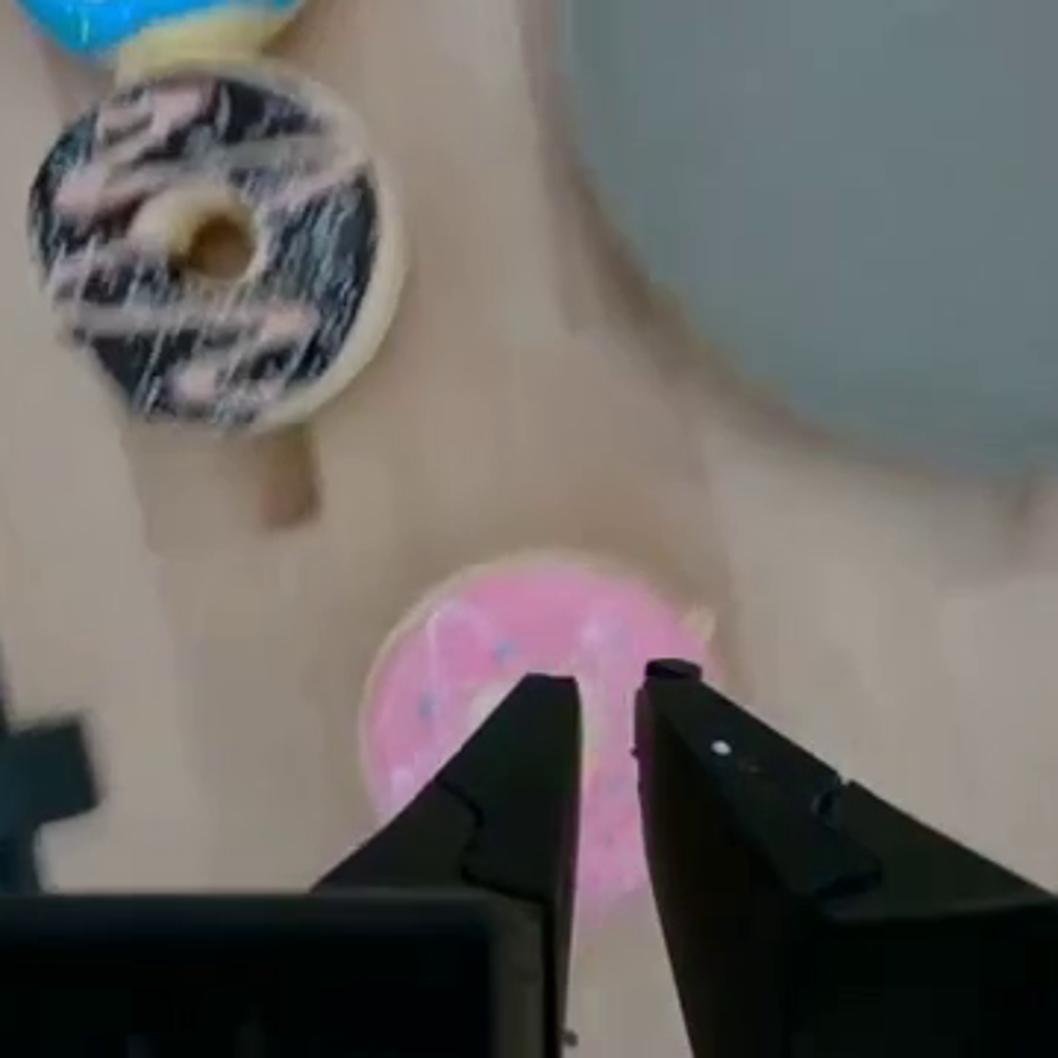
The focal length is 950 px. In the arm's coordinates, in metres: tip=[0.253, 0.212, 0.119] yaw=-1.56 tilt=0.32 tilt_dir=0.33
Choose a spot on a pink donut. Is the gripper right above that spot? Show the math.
Pink donut: at (551, 615)
Going straight down, the gripper lands at: (612, 590)
Offset right in the picture: about -0.013 m
Offset up in the picture: about -0.005 m
Picture right, in the arm's axes = (cos(yaw), sin(yaw)) = (cos(-1.56), sin(-1.56)) = (0.011, -1.000)
Picture up, in the arm's axes = (-sin(yaw), cos(yaw)) = (1.000, 0.011)
Move = offset right * picture right + offset up * picture up = -0.013 * (0.011, -1.000) + (-0.005) * (1.000, 0.011) = (-0.005, 0.013) m
New position = tip + move = (0.253, 0.212) + (-0.005, 0.013) = (0.248, 0.225) m
Length of the move = sqrt((-0.005)^2 + 0.013^2) = 0.014 m
Lined up (within 0.02 m)? 0.014 < 0.02, so yes
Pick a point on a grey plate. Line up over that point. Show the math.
Grey plate: at (1027, 224)
Going straight down, the gripper lands at: (612, 590)
Offset right in the picture: about 0.093 m
Offset up in the picture: about 0.082 m
Picture right, in the arm's axes = (cos(yaw), sin(yaw)) = (cos(-1.56), sin(-1.56)) = (0.011, -1.000)
Picture up, in the arm's axes = (-sin(yaw), cos(yaw)) = (1.000, 0.011)
Move = offset right * picture right + offset up * picture up = 0.093 * (0.011, -1.000) + 0.082 * (1.000, 0.011) = (0.083, -0.092) m
New position = tip + move = (0.253, 0.212) + (0.083, -0.092) = (0.336, 0.120) m
Length of the move = sqrt(0.083^2 + (-0.092)^2) = 0.124 m
Already lined up (within 0.02 m)? 0.124 >= 0.02, so no
